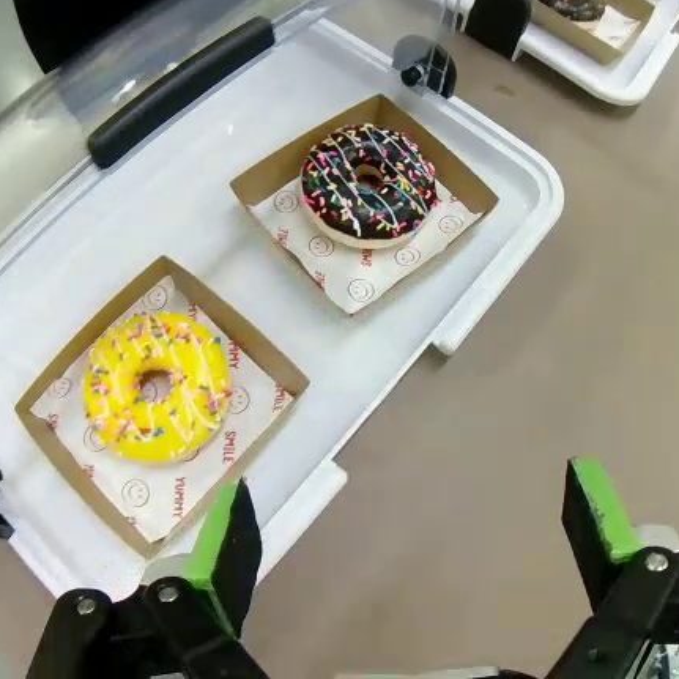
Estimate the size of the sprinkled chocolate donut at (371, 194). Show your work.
Physical size ≈ 9.0 cm
Edge pixels: (328, 136), (409, 236)
Size in the image = √((409 - 328)² + (236 - 136)²) = 129 px
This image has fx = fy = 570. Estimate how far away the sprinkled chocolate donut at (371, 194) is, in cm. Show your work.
Depth = focal length · physical size / size in the image = 570 · 9.0 / 129 = 39.8 cm
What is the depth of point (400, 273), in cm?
38.5
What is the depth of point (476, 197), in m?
0.404
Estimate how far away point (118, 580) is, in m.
0.284
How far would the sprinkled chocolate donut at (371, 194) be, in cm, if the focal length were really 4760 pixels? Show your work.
Depth = focal length · physical size / size in the image = 4760 · 9.0 / 129 = 332.1 cm
